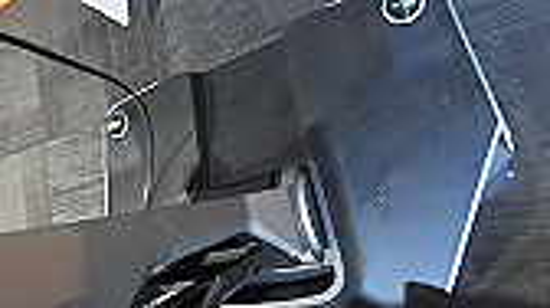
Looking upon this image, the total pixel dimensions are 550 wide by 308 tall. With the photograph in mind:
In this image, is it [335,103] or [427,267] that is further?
[335,103]

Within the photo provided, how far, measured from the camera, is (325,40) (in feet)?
1.444

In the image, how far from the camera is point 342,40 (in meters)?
0.429

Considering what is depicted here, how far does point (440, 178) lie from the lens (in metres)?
0.349

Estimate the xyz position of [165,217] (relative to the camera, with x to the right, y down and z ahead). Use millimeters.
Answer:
(-57, 34, 159)

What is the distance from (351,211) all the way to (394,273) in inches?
3.49

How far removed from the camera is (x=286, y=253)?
297mm

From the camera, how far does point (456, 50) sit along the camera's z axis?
0.365 m

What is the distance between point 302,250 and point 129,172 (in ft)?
1.290

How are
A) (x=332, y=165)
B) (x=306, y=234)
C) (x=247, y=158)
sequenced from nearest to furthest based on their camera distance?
(x=306, y=234) → (x=332, y=165) → (x=247, y=158)

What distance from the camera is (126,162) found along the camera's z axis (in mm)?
556

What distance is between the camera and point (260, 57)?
532mm

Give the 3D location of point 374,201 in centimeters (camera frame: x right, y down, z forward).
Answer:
(14.1, 5.8, 37.2)

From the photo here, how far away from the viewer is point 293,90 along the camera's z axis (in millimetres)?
481

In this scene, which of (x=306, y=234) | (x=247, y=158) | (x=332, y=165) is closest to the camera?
(x=306, y=234)

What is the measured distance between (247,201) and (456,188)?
26.1 cm

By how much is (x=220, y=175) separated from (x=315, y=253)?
0.738 feet

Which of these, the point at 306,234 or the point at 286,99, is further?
the point at 286,99

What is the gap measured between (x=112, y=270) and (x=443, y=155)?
1.210ft

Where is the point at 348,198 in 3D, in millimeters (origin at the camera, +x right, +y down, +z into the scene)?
(110, 56, 385)

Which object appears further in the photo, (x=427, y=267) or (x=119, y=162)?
(x=119, y=162)

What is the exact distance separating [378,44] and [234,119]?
0.857 ft

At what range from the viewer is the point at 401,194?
36.2 centimetres
